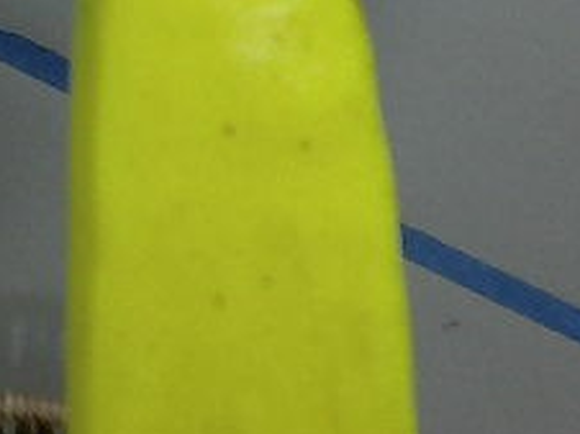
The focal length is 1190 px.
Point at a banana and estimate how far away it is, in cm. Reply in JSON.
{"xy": [242, 376], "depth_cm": 10.1}
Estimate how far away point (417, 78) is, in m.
0.380
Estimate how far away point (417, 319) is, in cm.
37.7
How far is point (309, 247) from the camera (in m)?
0.104
